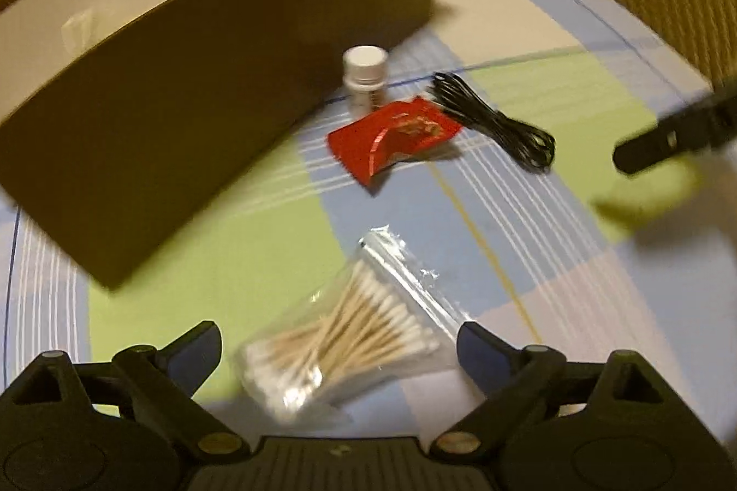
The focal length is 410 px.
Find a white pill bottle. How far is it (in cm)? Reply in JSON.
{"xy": [364, 62], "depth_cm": 23.0}
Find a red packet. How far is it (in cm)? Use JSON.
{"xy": [403, 129], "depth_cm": 21.9}
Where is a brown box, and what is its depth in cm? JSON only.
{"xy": [118, 141], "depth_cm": 15.8}
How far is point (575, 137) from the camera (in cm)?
24.9
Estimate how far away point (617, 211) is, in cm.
21.4
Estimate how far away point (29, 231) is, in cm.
23.0
